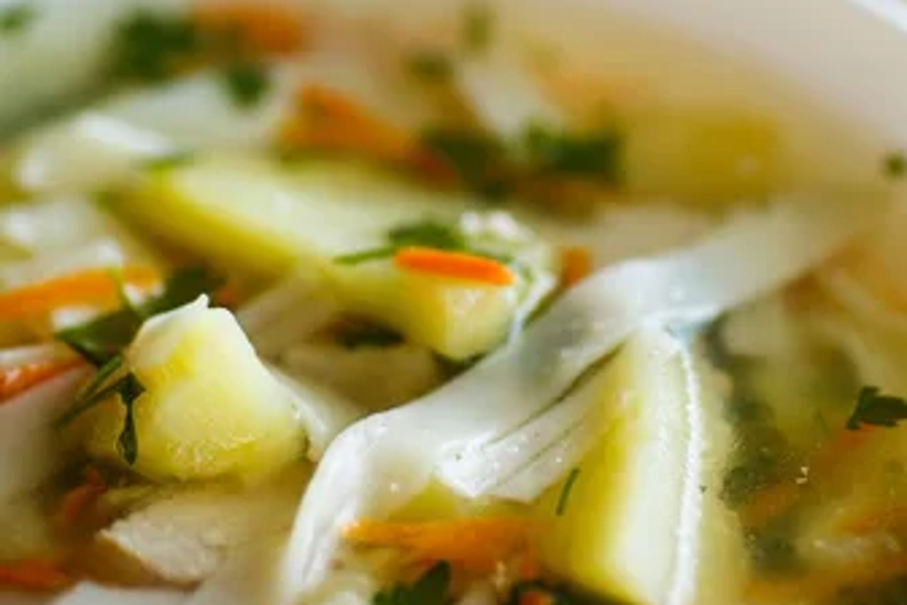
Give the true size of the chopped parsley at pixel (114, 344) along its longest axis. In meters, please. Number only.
0.020
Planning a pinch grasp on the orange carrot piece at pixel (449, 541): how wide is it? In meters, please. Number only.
0.003
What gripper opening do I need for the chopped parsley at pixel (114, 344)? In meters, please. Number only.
0.009
